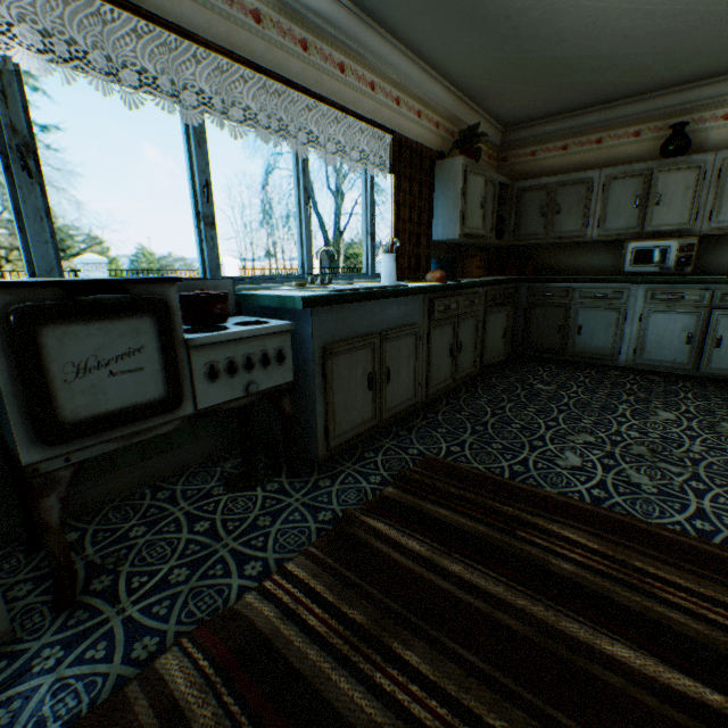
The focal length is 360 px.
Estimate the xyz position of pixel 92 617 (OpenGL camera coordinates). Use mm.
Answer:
(-1028, -959, -1379)

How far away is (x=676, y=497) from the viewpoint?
2.04 m

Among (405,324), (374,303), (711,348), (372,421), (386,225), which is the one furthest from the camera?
(386,225)

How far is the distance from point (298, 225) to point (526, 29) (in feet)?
8.36

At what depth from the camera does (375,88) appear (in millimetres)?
3275

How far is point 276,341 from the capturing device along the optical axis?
201cm

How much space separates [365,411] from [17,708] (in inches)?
79.3

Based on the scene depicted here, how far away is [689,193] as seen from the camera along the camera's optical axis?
4020 millimetres

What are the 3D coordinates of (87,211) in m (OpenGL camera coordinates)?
(-42.14, 23.27, -55.38)

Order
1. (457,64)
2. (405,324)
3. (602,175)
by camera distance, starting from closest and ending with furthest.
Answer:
(405,324) < (457,64) < (602,175)

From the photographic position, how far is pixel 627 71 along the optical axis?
3.76 metres

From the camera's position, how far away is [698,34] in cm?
318

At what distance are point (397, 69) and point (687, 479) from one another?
400 centimetres

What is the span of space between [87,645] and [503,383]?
151 inches

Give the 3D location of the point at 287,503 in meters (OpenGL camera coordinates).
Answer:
(-0.43, -0.78, -2.04)

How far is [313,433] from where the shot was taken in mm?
2326

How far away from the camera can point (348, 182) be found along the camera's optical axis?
68250 millimetres

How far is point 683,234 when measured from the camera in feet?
13.6

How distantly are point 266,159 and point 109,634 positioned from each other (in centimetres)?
7425

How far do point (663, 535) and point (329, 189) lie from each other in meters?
74.9

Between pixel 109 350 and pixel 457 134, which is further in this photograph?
pixel 457 134

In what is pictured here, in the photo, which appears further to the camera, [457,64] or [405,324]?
[457,64]

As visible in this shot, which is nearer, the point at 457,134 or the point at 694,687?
the point at 694,687
